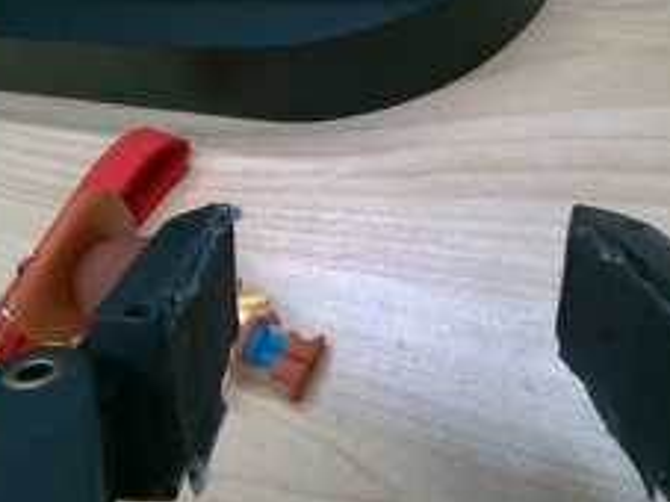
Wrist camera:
1. Identify the one closer to the camera: the spot at [358, 202] or the figure keychain located at [275, 358].
the figure keychain located at [275, 358]
2. Estimate how far from the lens the spot at [426, 335] is. I need it in centimeters.
approx. 14.7 cm
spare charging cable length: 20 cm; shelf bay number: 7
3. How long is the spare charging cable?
20 cm
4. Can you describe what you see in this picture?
Two dark gripper jaws are spread over a pale wood-grain surface, with a small toy figure with a brown hat and a red strap partly behind the left jaw and a dark, rounded object at the top.
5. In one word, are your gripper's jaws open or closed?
Open
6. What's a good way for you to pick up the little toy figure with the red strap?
Close the jaws gently around the figure's body, keeping the loose strap from snagging.
